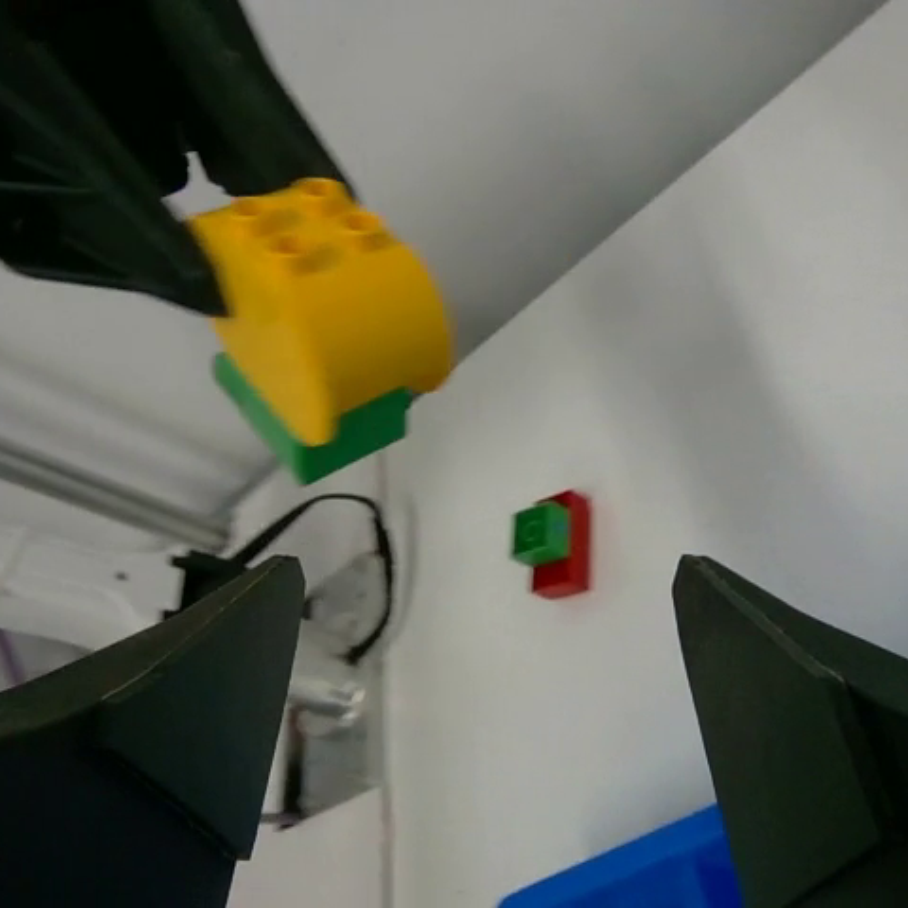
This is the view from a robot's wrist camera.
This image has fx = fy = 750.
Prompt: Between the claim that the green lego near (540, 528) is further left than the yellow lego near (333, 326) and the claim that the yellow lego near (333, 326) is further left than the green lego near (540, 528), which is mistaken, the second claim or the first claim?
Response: The first claim.

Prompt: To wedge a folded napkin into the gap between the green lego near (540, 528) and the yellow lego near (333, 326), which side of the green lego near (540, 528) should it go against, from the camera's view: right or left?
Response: Left.

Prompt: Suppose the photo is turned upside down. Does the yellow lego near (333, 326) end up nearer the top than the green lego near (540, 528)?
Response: No.

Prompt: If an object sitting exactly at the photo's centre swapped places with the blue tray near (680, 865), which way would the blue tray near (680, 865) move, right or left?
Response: Left.

